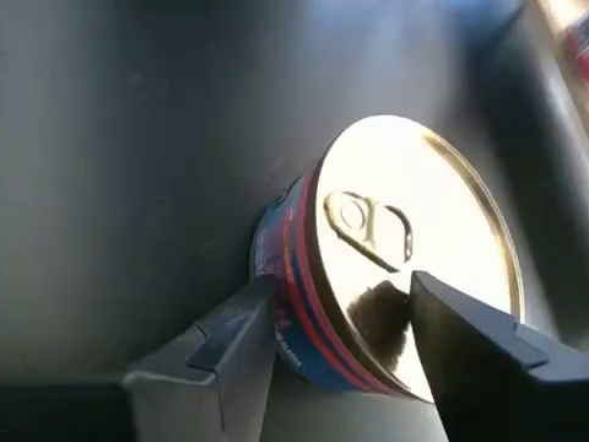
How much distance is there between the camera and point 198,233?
0.13 m

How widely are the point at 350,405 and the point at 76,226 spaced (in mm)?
104

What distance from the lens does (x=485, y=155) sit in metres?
0.25

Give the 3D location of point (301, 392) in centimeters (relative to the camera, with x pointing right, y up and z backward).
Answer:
(0.2, -5.6, -12.9)

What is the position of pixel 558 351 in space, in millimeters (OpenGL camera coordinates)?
(43, -21, -62)

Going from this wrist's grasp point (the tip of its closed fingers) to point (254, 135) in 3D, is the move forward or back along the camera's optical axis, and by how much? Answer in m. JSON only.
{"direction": "forward", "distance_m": 0.045}

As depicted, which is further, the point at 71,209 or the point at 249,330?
the point at 71,209

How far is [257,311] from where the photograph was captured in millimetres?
79

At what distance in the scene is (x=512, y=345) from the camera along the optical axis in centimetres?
6.4

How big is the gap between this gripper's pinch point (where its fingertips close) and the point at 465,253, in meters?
0.04

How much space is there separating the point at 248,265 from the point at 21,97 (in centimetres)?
8.2

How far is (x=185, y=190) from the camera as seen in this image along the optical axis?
0.429 feet

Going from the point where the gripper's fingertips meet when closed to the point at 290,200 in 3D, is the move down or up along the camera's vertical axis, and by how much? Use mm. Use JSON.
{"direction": "up", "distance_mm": 25}

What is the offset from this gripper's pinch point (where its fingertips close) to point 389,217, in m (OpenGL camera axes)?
(0.013, 0.020, -0.005)

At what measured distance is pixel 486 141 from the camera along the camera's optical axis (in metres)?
0.26

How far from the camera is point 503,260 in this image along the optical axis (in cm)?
13.6

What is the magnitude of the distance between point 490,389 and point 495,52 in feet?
1.06

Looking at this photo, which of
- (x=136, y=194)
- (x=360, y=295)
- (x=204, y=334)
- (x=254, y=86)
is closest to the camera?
(x=204, y=334)

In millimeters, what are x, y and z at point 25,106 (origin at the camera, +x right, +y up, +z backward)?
(-75, 32, -114)

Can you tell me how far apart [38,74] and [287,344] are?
0.352 feet

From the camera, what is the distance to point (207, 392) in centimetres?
5.3

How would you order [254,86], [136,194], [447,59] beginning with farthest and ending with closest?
[447,59] > [254,86] > [136,194]

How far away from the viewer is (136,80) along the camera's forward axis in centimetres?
13.5

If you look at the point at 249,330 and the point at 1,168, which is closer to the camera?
the point at 249,330

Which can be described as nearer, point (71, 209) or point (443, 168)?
point (71, 209)

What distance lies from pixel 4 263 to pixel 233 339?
69mm

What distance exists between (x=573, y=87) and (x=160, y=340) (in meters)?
0.30
